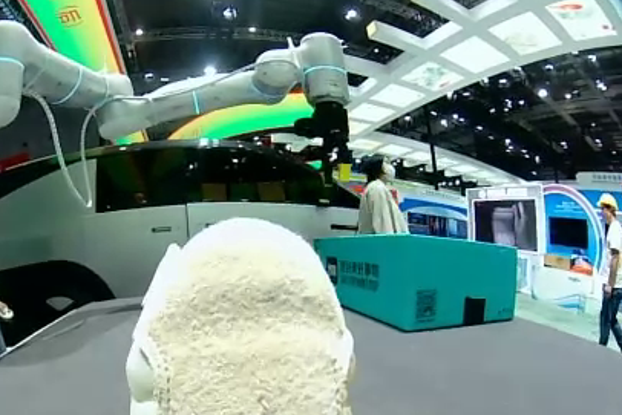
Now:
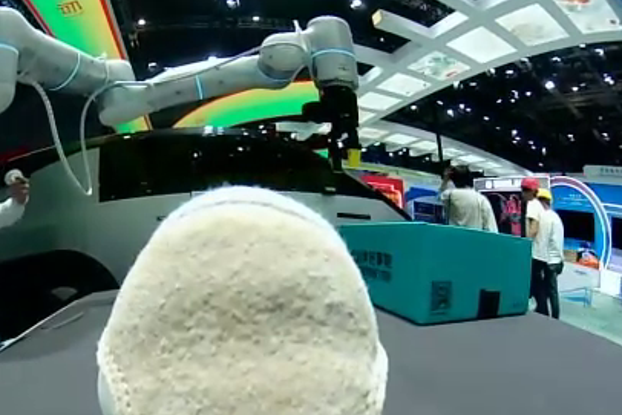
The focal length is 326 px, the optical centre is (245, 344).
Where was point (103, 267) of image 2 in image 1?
[98, 277]
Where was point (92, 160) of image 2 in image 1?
[90, 171]
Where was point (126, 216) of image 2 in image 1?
[122, 227]
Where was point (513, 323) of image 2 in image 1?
[499, 329]
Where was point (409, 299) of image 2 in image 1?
[396, 307]
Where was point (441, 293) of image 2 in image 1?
[427, 301]
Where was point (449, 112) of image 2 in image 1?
[443, 122]
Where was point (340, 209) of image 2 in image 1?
[333, 220]
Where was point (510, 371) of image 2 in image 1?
[492, 373]
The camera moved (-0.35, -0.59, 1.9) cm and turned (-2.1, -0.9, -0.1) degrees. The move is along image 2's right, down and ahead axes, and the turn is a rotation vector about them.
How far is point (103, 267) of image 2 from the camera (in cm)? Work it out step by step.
Match in image 1: (98, 277)
Lens distortion: too large to triangulate
Depth ≈ 235.2 cm
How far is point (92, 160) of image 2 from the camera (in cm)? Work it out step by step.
Match in image 1: (90, 171)
Lens distortion: too large to triangulate
Depth ≈ 212.8 cm
